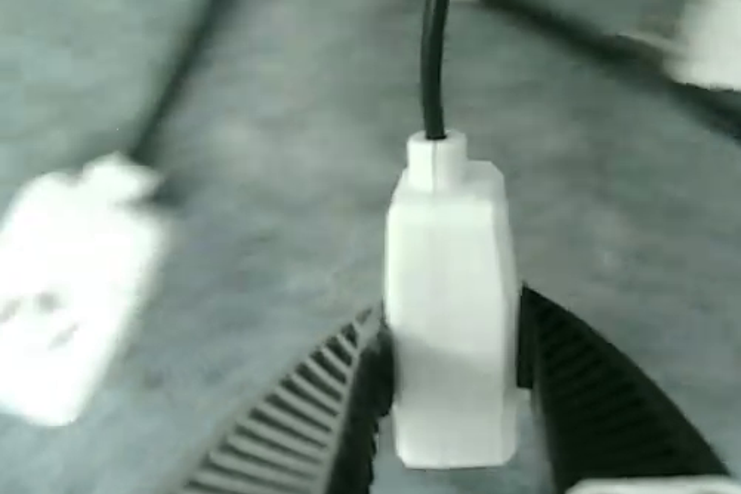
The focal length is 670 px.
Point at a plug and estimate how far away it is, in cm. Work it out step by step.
Position in the image: (451, 286)
Opposite edges: (451, 132), (451, 466)
Size in the image = 466 - 132 = 334 px
Actual size ~ 6.2 cm
Depth = focal length * actual size / size in the image = 670 * 6.2 / 334 = 12.4 cm
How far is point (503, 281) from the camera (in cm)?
11.6
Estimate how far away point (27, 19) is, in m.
0.145
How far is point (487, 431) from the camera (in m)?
0.123
